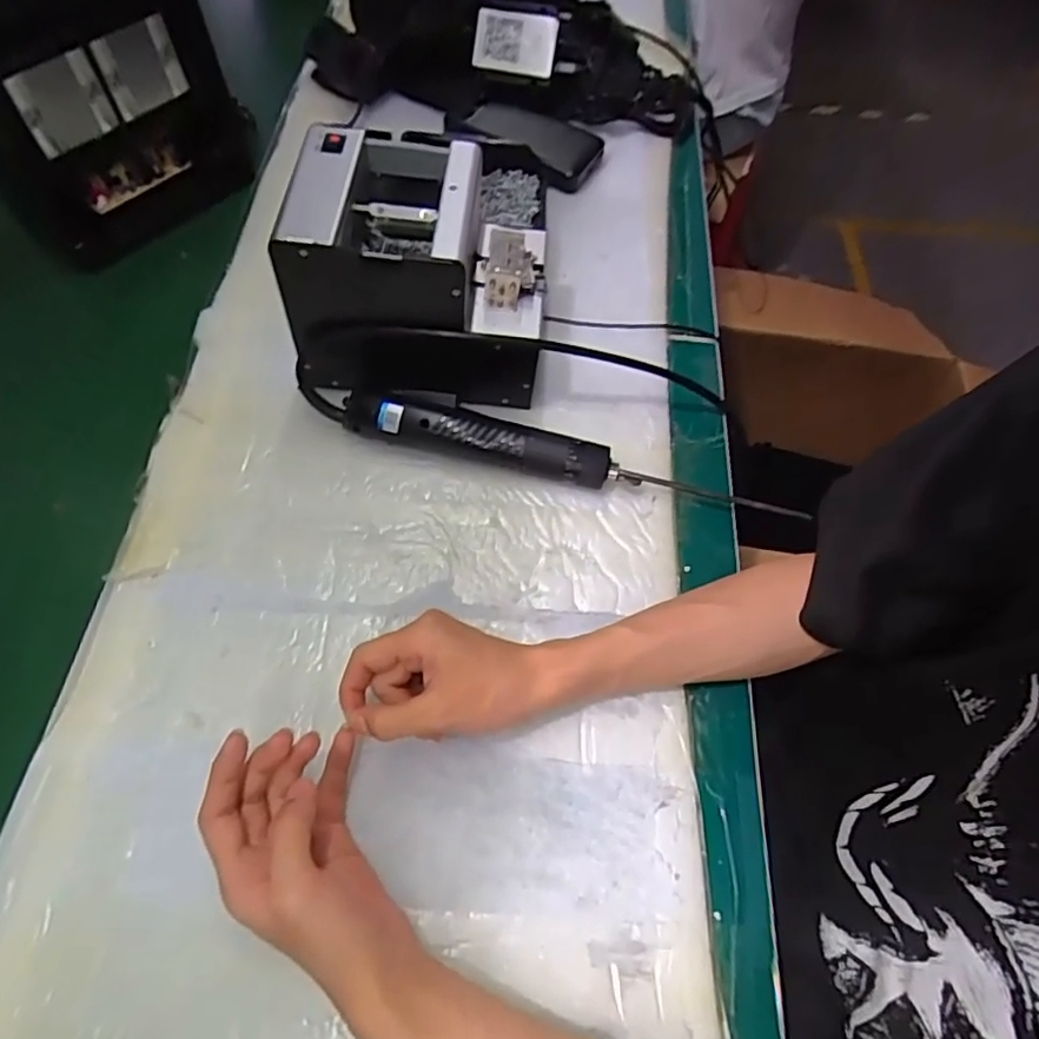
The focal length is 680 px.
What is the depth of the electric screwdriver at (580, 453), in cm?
50.8
